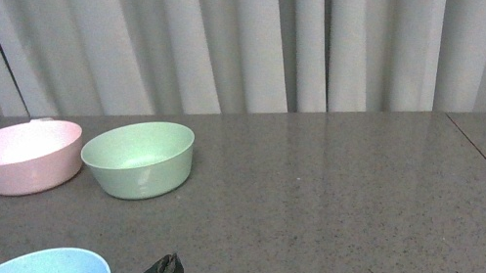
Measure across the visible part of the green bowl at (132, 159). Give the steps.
Real size ≈ 10.0 cm
Opposite edges: (90, 168), (191, 153)
Apparent size = √((191 − 90)² + (168 − 153)²) = 102 px
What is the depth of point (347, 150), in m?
0.512
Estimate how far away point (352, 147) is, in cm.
52.1
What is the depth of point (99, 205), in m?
0.401
